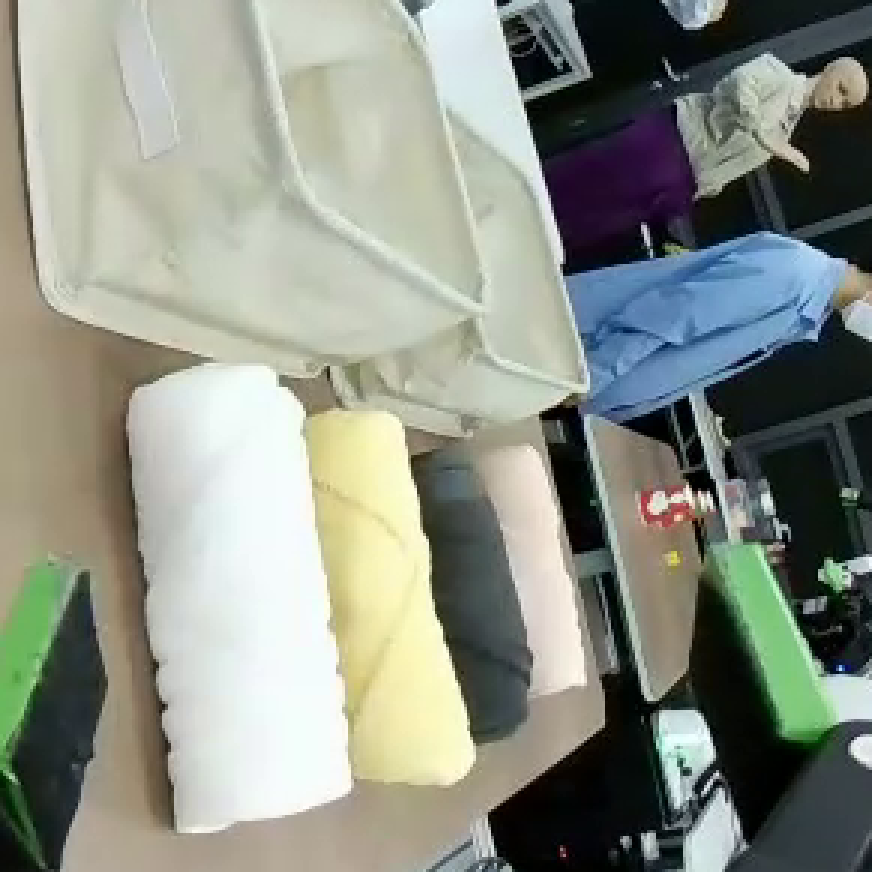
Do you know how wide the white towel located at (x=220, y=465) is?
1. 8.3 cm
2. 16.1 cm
1.
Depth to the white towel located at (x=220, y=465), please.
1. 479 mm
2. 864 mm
1.
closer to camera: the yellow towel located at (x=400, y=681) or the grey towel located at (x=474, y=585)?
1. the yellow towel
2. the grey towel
1.
